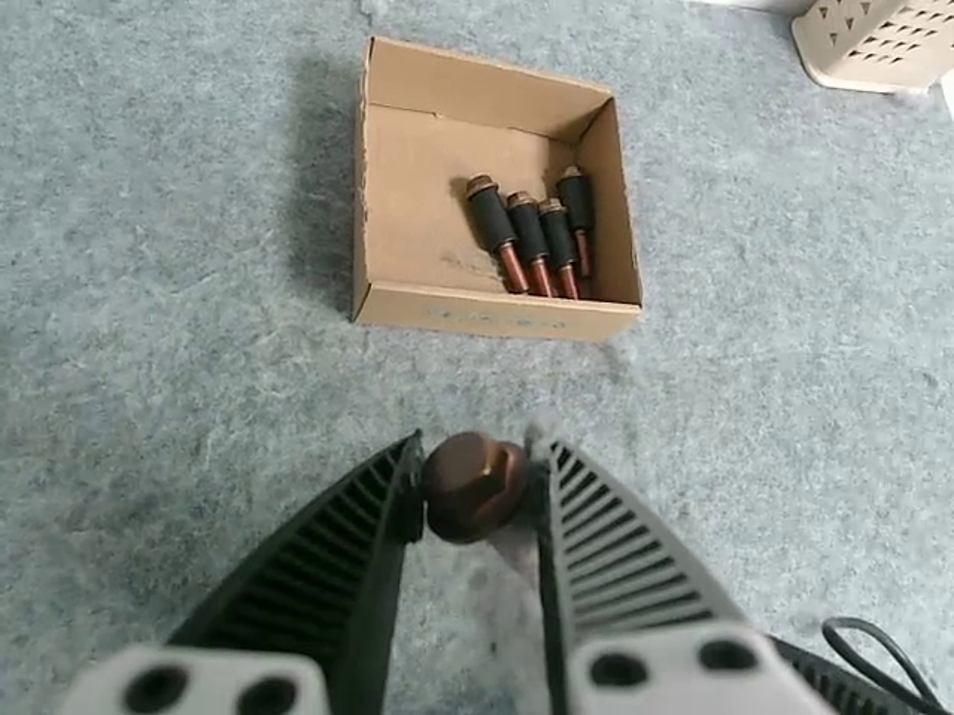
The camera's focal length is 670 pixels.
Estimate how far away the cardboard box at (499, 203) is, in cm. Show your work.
True size ≈ 16.0 cm
Opposite edges: (493, 336), (507, 65)
Size in pixels = √((507 - 493)² + (336 - 65)²) = 271 px
Distance from the camera = focal length · true size / size in pixels = 670 · 16.0 / 271 = 39.6 cm
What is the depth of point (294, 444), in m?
0.33
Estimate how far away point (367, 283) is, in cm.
32.9
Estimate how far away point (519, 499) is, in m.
0.12
